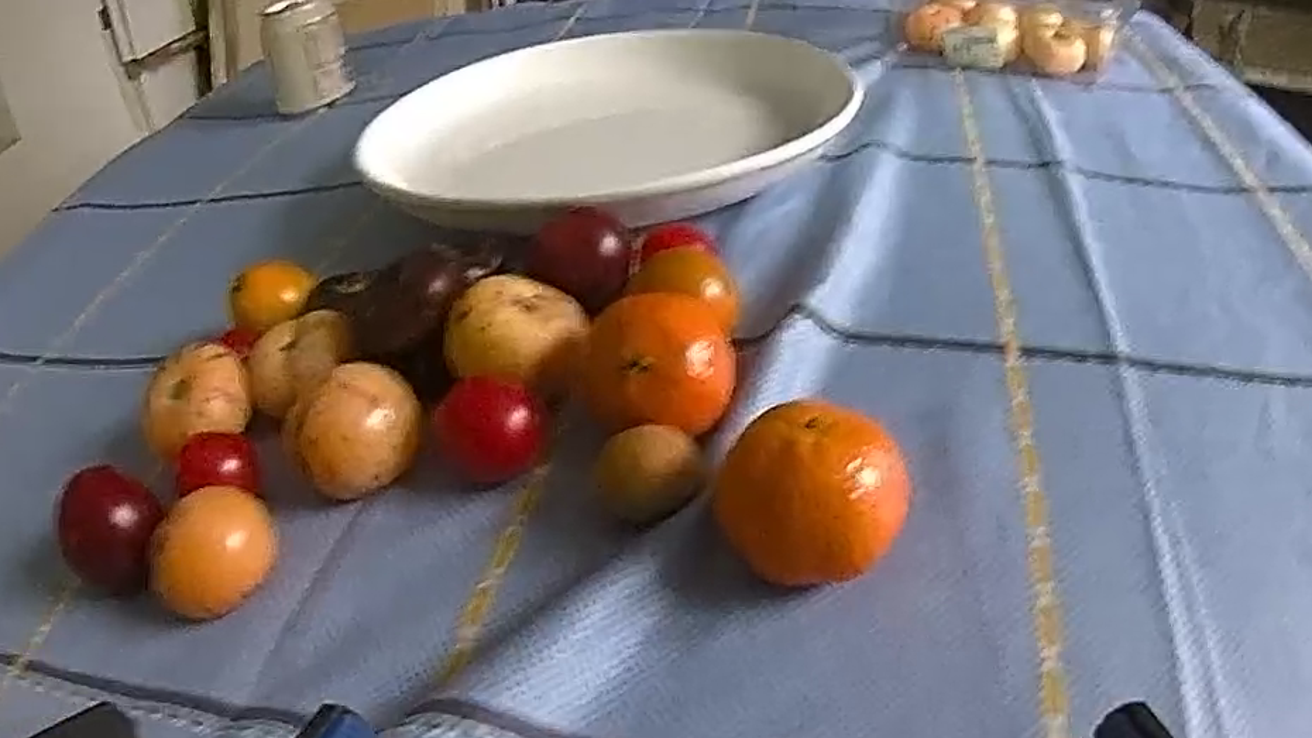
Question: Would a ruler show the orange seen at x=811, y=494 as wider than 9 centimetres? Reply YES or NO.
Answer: NO.

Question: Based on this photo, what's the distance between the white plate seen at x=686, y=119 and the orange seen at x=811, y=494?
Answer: A straight line from the white plate seen at x=686, y=119 to the orange seen at x=811, y=494 would be 33.2 centimetres long.

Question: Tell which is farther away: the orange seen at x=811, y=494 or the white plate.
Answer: Out of the orange seen at x=811, y=494 and the white plate, the one further from the camera is the white plate.

